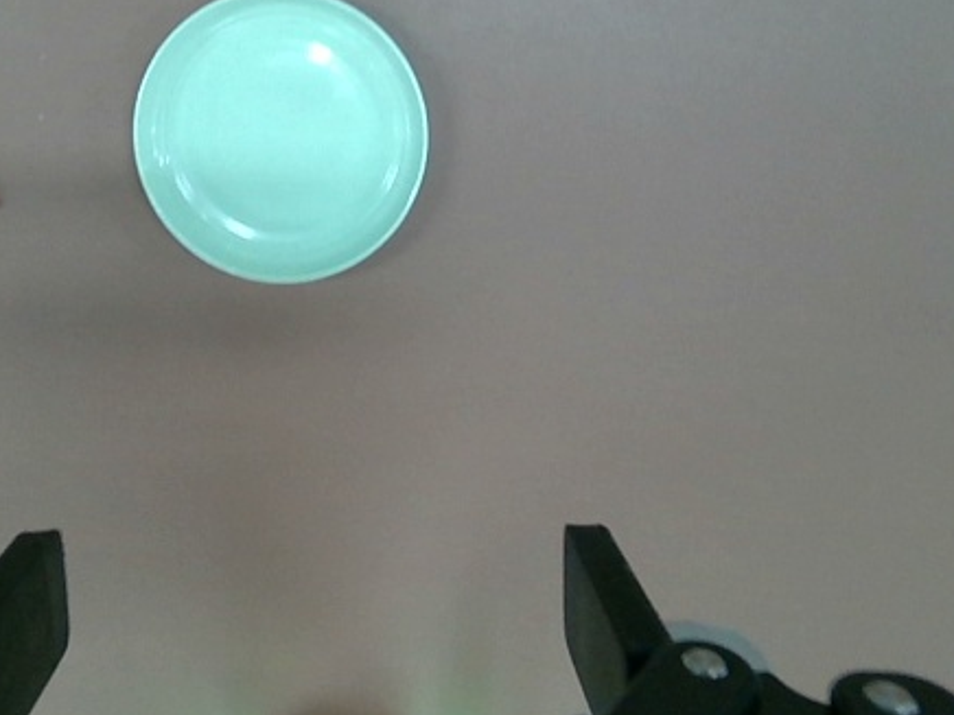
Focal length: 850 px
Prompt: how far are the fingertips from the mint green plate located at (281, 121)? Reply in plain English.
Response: The separation between the fingertips and the mint green plate measures 450 mm.

